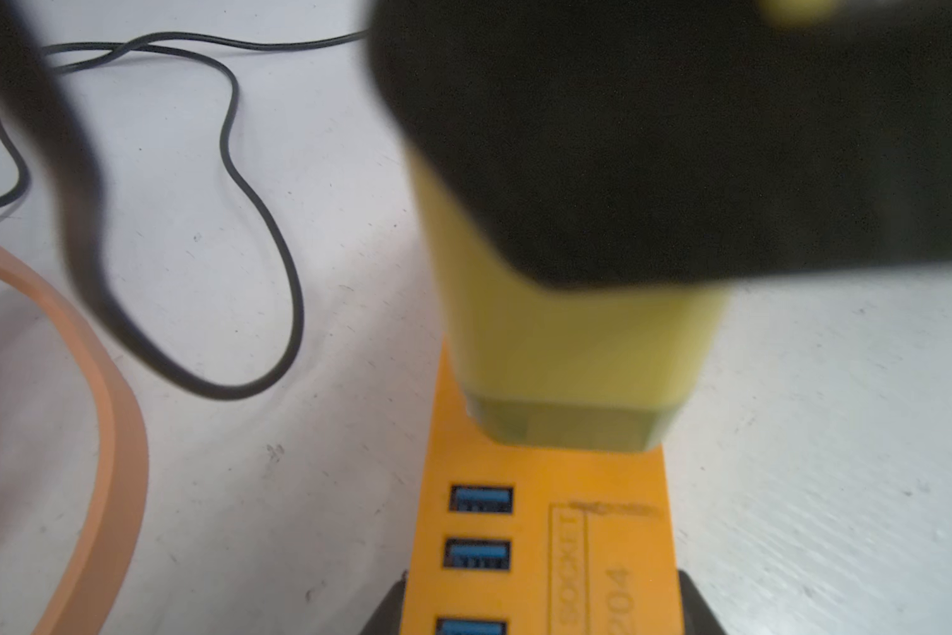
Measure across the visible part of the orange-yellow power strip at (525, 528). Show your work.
Physical size ~ 4.7 cm
Edge pixels: (416, 528), (671, 528)
Apparent size = 671 - 416 = 255 px
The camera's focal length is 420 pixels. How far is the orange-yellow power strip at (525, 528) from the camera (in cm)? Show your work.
Distance from the camera = focal length * physical size / apparent size = 420 * 4.7 / 255 = 7.7 cm
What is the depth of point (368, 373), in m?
0.133
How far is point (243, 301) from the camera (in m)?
0.147
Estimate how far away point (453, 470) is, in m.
0.084
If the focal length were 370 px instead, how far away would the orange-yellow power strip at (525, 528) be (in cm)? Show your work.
Distance from the camera = focal length * physical size / apparent size = 370 * 4.7 / 255 = 6.8 cm
